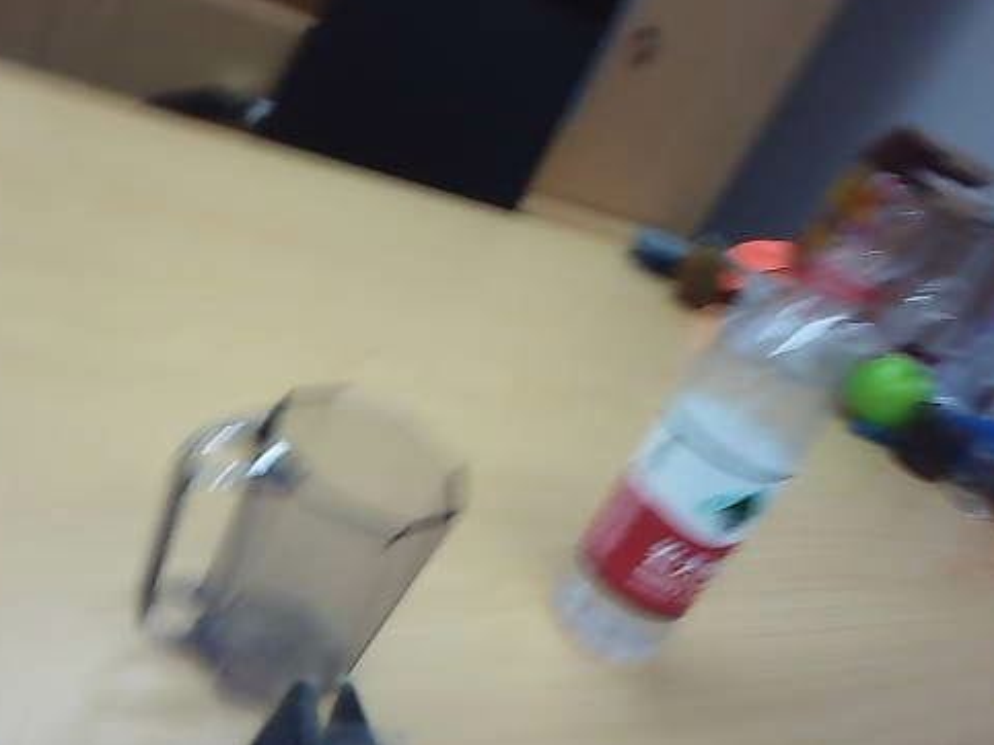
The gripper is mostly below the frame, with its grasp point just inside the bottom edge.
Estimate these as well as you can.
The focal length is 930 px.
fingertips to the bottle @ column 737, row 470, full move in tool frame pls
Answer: The gripper should go 6.0 inches right, 7.0 inches down and 11.1 inches forward.
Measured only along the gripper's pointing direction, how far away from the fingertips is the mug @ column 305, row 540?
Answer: 7.4 inches ahead.
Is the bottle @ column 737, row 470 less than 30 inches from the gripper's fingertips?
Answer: yes
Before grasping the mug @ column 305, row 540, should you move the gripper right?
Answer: no
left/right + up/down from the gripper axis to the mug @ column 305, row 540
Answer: To line the gripper up with the mug @ column 305, row 540 in its own frame, it should move 1.2 inches left and 5.4 inches down.
